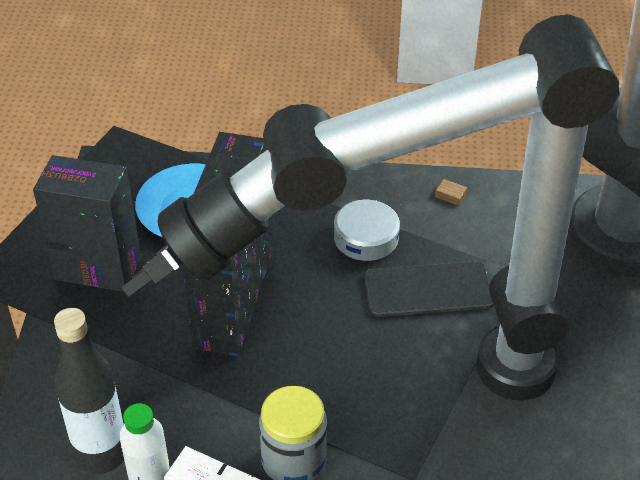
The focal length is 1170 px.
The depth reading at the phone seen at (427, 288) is 1.47 m.
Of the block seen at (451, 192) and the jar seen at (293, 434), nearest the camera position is the jar.
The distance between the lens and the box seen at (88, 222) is 1.39 m.
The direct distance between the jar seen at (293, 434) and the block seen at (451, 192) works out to 0.50 m.
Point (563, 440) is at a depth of 1.32 m.
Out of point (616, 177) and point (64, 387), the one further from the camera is point (616, 177).
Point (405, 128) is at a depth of 1.08 m.
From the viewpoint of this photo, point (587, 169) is 2.79 m away.
